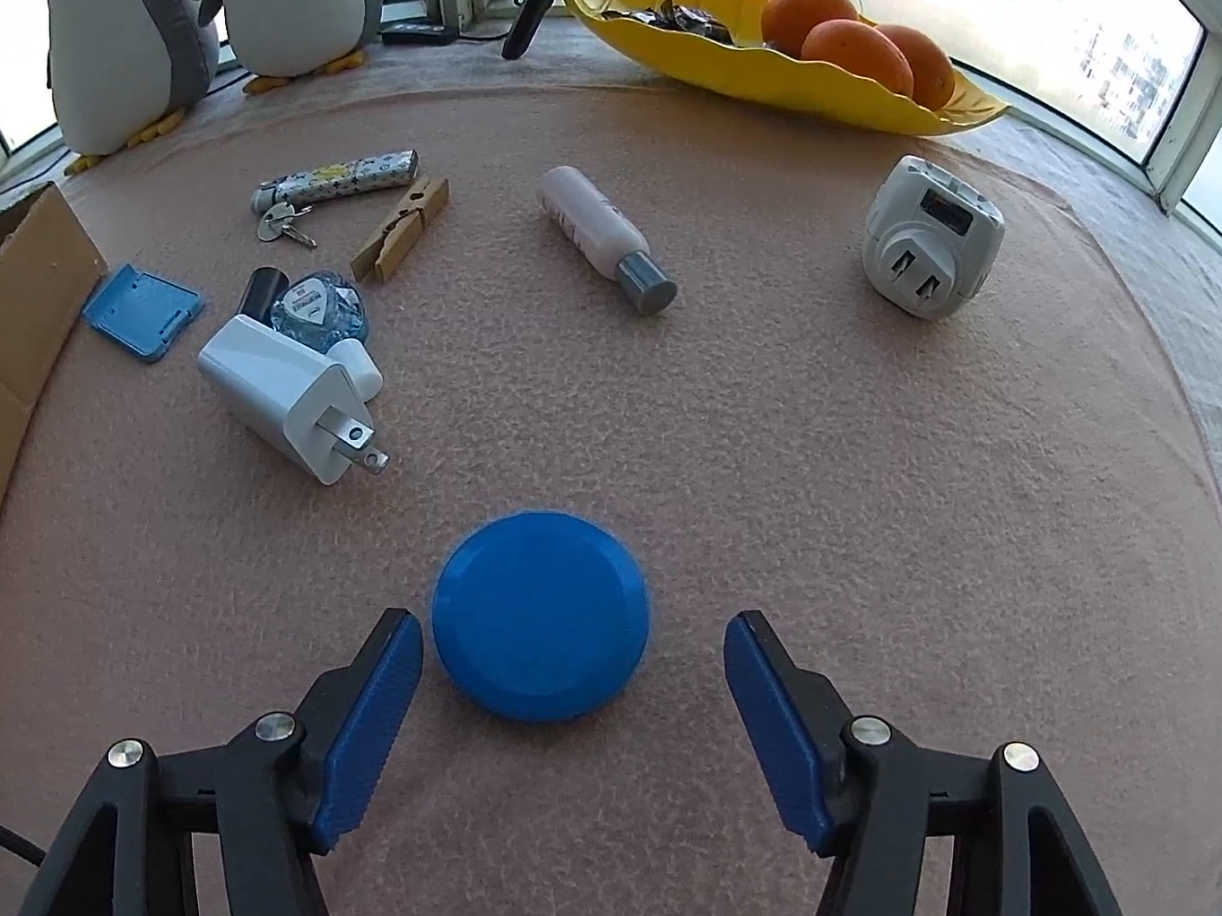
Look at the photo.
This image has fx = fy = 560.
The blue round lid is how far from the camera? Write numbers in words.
twelve centimetres
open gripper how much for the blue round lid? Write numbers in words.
five centimetres
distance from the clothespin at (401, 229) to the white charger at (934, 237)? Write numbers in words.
twenty centimetres
